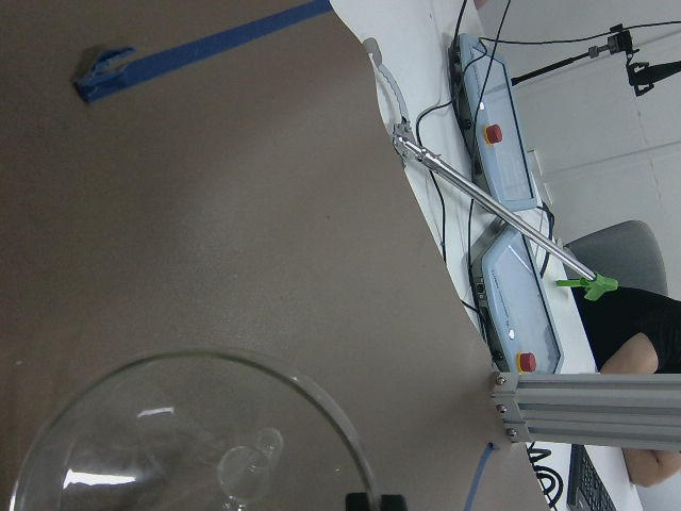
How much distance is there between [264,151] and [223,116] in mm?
31

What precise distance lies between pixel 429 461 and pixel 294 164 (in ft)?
0.799

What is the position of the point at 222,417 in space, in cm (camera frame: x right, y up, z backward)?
(-5.5, -7.4, -23.1)

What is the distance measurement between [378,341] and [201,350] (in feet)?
0.485

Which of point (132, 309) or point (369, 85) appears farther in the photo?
point (369, 85)

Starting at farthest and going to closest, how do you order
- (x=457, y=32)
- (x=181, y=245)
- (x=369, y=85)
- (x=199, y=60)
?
(x=457, y=32)
(x=369, y=85)
(x=199, y=60)
(x=181, y=245)

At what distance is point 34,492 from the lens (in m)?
0.170

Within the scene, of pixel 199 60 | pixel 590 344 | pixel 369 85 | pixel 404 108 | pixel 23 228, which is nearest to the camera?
pixel 23 228

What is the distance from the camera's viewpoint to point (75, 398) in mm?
185

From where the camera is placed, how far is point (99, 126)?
209mm

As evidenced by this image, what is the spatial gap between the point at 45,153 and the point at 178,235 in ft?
0.208

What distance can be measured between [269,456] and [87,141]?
0.550 ft

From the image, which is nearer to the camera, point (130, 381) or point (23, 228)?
point (23, 228)

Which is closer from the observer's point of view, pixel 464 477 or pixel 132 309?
pixel 132 309

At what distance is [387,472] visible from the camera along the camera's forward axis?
332mm

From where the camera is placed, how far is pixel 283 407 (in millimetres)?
261

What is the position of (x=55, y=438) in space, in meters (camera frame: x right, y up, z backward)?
(-0.103, -0.065, -0.178)

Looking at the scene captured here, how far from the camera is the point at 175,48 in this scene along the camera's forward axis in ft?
0.811

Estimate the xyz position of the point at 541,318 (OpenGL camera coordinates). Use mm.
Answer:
(351, -106, -869)

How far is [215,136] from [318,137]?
88 mm

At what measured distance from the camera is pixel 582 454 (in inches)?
39.09

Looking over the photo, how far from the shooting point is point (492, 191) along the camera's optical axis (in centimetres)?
78.0

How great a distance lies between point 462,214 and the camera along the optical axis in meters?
0.741
